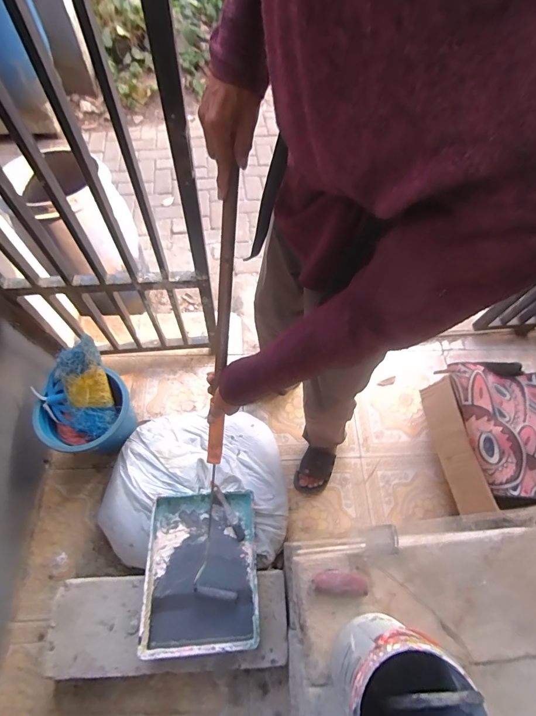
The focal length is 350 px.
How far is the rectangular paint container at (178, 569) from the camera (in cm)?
92.3
